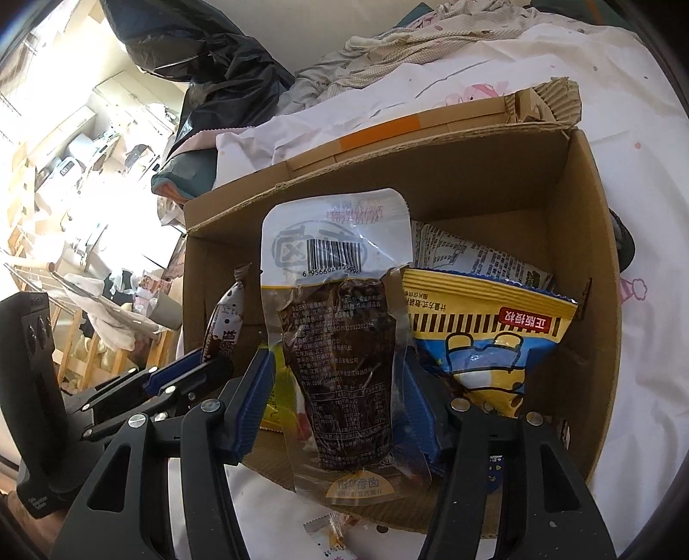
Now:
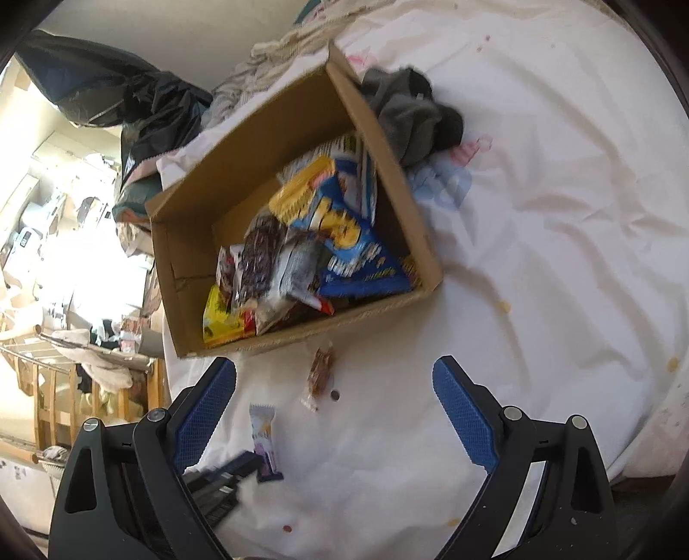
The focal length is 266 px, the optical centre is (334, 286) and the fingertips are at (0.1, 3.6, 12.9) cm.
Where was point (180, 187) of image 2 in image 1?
[240, 209]
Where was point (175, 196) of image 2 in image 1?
[229, 217]
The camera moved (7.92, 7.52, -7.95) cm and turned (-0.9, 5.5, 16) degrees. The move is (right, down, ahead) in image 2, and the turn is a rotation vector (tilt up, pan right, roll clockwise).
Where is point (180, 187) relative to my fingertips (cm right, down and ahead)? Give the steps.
Match in image 1: (240, 209)
Lens distortion: too large to triangulate
Depth ≈ 24.4 cm
Right of the camera ≈ -17.0 cm
Down from the camera ≈ -11.0 cm
Offset = (right, down, depth) - fingertips = (-17.0, -11.0, 24.4) - (0.1, 3.6, 12.9) = (-17.1, -14.6, 11.5) cm
Between the fingers? no
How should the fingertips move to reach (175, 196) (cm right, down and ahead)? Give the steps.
Match in image 1: (229, 217)
Lens distortion: too large to triangulate
Depth ≈ 25.6 cm
Right of the camera ≈ -18.4 cm
Down from the camera ≈ -10.5 cm
Offset = (right, down, depth) - fingertips = (-18.4, -10.5, 25.6) - (0.1, 3.6, 12.9) = (-18.5, -14.1, 12.7) cm
Between the fingers? no
